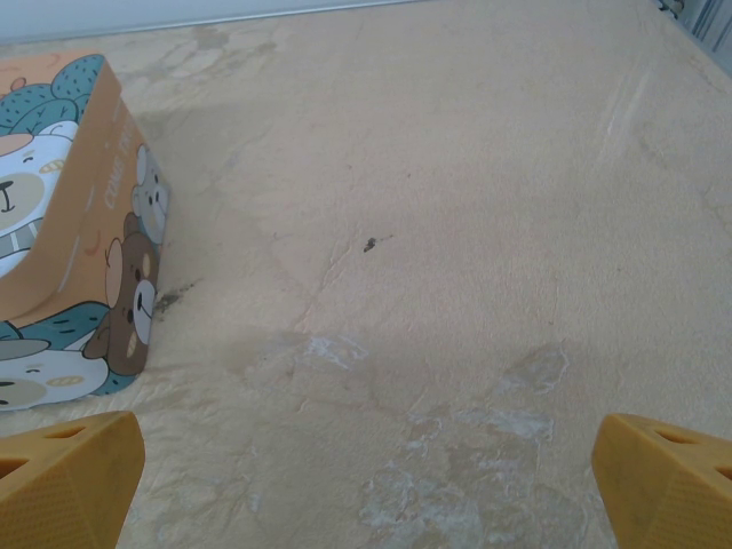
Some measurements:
camera-to-surface at (313, 206) distance	22.5 centimeters
Distance (the surface at (495, 270), the surface at (479, 277))	0.8 centimeters
sensor-to-surface at (311, 519) distance	14.0 centimeters
range to the surface at (479, 277)	19.1 centimeters
